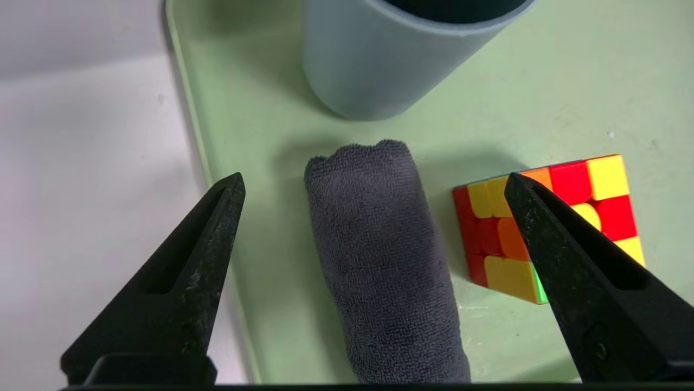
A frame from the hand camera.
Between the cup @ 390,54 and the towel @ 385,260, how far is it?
The 3D distance between the towel @ 385,260 and the cup @ 390,54 comes to 7.8 cm.
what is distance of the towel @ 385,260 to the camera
From the viewpoint of this photo, the towel @ 385,260 is 14.1 cm away.
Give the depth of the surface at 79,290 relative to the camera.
From the viewpoint of this photo, the surface at 79,290 is 16.6 cm away.
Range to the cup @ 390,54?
The camera sees the cup @ 390,54 at a depth of 11.0 cm.
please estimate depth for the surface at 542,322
The distance from the camera to the surface at 542,322 is 20.4 cm.
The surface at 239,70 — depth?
The distance from the camera to the surface at 239,70 is 18.6 cm.
